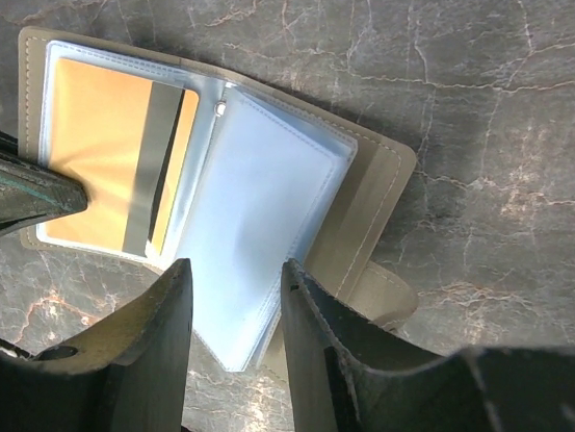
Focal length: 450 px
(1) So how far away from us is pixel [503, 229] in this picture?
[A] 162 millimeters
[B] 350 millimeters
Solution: [A] 162 millimeters
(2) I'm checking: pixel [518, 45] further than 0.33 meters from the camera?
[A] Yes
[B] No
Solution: [B] No
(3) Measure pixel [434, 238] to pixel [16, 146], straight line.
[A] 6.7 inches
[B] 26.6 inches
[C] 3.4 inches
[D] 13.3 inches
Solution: [A] 6.7 inches
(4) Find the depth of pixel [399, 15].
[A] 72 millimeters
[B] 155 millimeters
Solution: [B] 155 millimeters
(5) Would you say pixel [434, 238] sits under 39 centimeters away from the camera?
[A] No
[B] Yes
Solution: [B] Yes
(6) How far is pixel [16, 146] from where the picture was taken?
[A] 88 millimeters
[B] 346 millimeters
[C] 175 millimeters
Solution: [C] 175 millimeters
